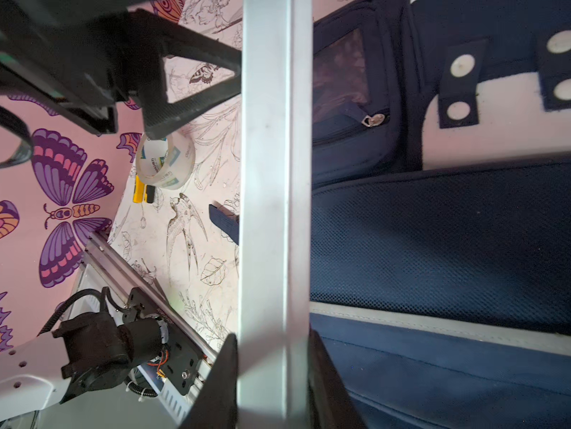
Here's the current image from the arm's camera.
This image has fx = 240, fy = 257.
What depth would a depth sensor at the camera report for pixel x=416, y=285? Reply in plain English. I'd say 0.185 m.
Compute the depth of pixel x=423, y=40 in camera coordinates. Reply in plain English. Its depth is about 0.216 m.
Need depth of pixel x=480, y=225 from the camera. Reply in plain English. 0.173 m or so.
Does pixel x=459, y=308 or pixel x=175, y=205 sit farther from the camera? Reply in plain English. Pixel x=175, y=205, by depth.
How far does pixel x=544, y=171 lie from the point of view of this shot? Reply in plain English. Estimated at 0.163 m.
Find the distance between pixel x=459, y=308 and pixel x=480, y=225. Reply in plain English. Straight line: 0.054 m.
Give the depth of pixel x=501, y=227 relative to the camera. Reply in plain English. I'd say 0.168 m.
